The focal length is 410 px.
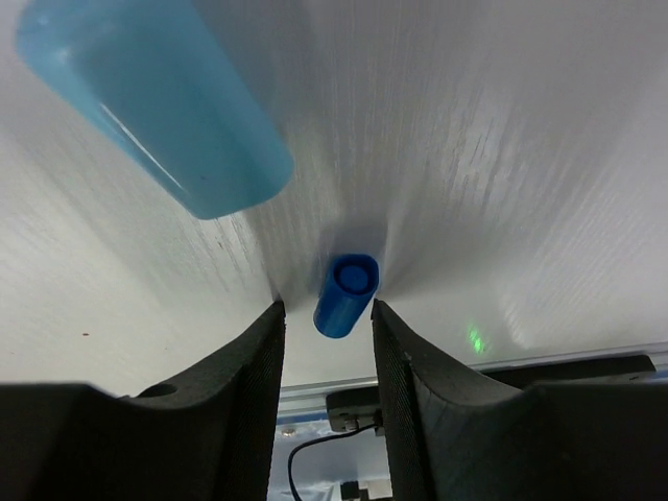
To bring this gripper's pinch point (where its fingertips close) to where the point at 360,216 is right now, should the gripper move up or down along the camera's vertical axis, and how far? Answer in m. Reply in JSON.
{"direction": "up", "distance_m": 0.030}

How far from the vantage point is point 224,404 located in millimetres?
66

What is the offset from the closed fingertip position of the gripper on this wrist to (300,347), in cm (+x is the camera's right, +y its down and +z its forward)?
(-1.2, 2.2, 3.2)

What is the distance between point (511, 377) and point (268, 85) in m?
0.226

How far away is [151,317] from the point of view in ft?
0.476

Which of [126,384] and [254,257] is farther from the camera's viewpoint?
[126,384]

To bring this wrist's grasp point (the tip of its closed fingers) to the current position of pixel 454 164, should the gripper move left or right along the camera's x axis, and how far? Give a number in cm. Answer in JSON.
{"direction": "right", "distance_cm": 3.1}

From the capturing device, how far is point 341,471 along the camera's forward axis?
56.2cm

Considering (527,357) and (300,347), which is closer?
(300,347)

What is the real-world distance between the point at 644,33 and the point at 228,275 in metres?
0.114

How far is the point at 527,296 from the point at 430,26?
125 mm

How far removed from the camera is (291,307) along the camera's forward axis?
5.88 inches

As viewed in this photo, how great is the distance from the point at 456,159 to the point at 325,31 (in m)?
0.044

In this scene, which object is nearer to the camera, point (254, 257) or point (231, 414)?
point (231, 414)

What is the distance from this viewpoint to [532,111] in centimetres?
8.6

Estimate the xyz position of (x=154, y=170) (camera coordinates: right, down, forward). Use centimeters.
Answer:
(-3.0, -1.4, 6.9)

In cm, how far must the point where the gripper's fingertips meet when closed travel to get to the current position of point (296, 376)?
8.1

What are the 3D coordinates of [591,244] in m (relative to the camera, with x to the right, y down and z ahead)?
(0.086, -0.002, 0.134)

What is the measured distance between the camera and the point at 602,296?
169 millimetres

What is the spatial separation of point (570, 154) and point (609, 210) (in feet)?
0.109

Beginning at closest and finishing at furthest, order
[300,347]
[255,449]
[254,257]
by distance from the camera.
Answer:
[255,449] < [254,257] < [300,347]

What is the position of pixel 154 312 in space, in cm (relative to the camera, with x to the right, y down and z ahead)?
(-6.2, 2.1, 14.2)

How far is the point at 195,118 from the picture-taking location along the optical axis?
0.061m

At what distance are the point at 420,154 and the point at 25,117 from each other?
0.079 meters

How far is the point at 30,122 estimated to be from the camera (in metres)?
0.076

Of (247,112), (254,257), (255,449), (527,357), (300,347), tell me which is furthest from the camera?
(527,357)

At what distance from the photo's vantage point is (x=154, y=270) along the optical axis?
0.398ft
